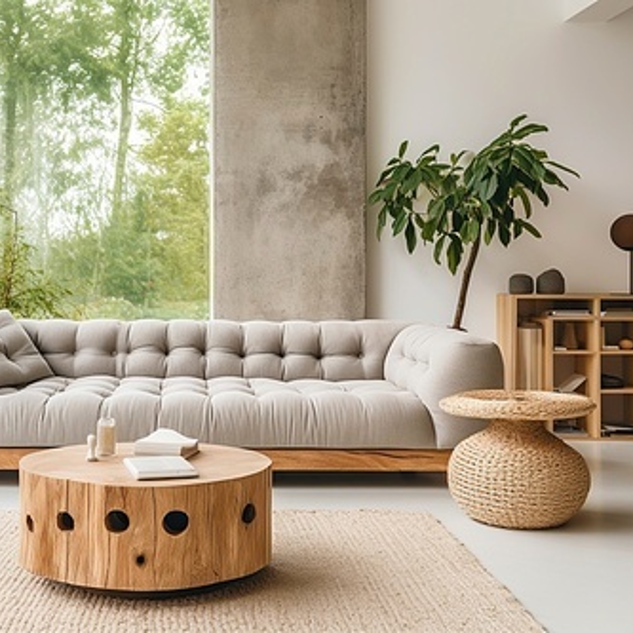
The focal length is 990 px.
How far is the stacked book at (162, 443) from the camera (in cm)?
308.7
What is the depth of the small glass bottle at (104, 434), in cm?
310.7
